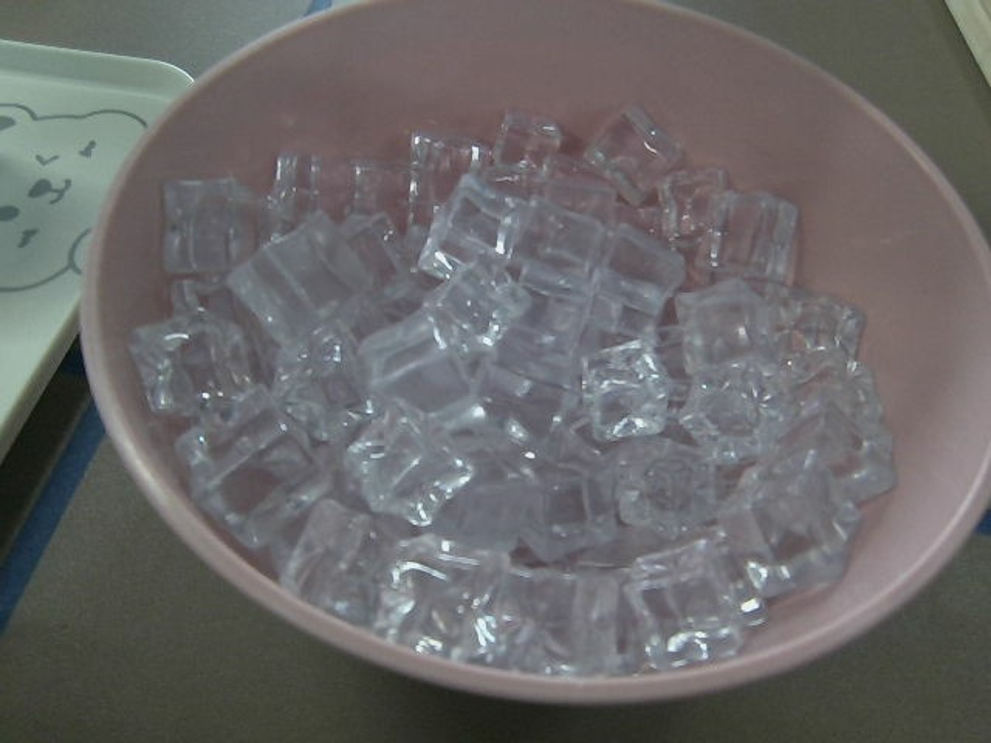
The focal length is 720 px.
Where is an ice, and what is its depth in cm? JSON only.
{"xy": [630, 150], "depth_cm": 23.3}
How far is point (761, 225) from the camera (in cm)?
21.7
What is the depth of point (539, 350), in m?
0.185
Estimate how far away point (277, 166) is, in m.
0.206
